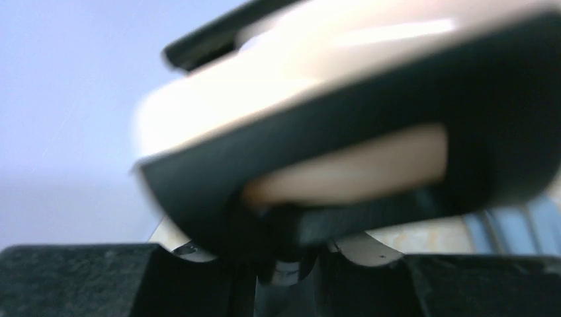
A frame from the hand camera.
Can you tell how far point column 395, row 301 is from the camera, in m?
0.040
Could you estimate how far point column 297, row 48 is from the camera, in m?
0.048
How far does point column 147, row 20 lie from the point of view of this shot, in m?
0.485
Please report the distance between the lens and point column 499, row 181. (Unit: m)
0.048
